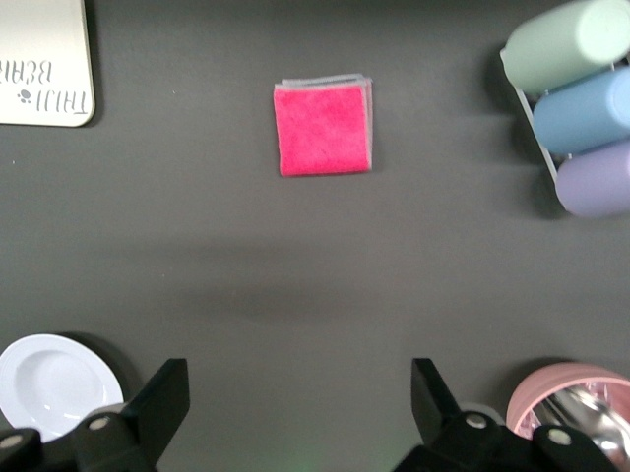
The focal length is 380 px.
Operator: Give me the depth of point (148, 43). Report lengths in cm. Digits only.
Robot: 50.1
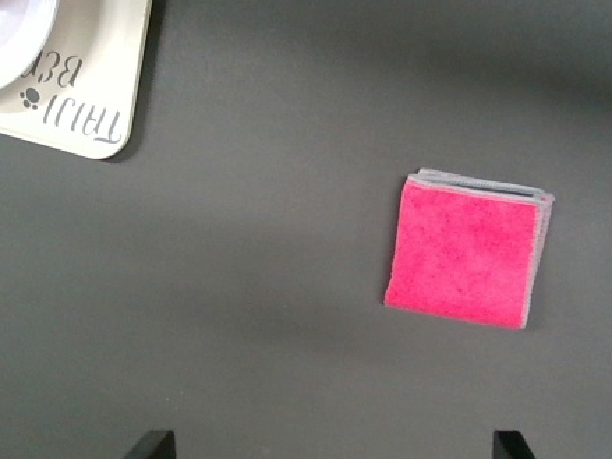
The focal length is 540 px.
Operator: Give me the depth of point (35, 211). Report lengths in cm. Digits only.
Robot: 55.7
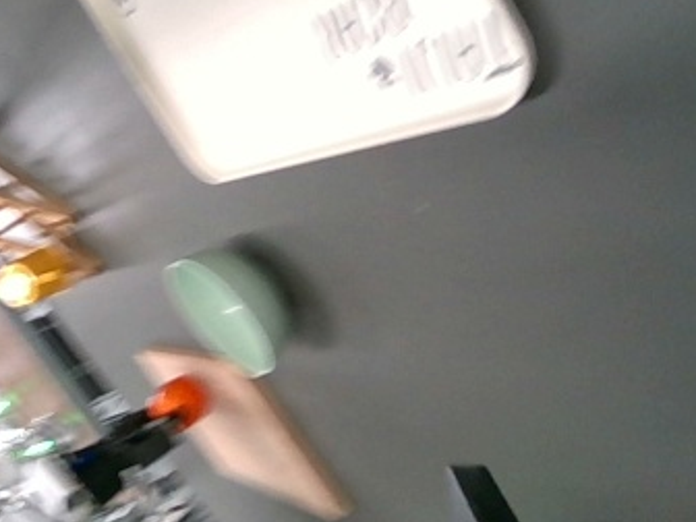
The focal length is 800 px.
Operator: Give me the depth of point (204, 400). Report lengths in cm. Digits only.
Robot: 109.4
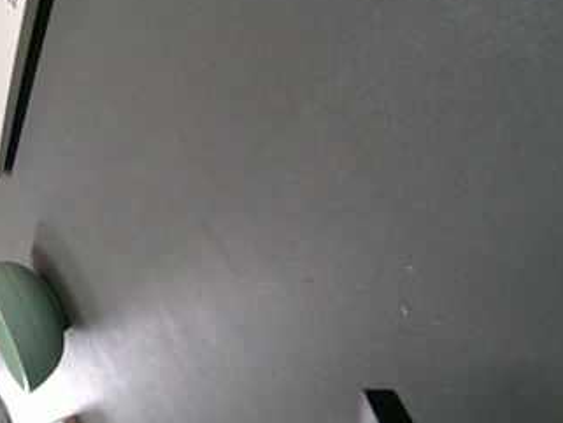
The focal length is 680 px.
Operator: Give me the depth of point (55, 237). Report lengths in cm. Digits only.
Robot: 54.3
